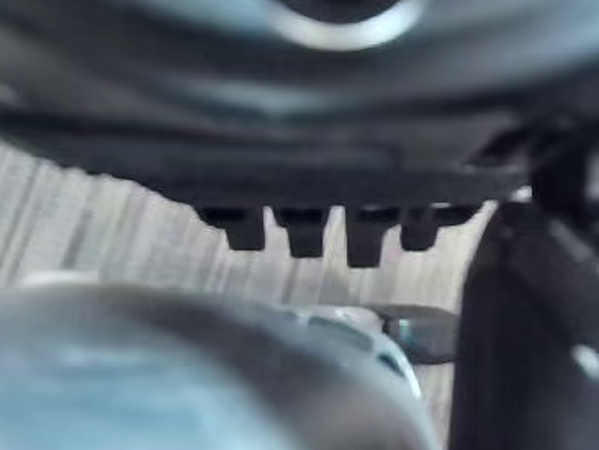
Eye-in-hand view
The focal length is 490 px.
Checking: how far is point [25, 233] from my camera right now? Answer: 0.587 meters
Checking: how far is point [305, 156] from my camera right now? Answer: 0.062 meters
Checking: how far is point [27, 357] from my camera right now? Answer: 0.082 meters
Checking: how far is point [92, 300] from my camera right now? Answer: 0.107 meters
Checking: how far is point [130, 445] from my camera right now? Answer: 0.066 meters
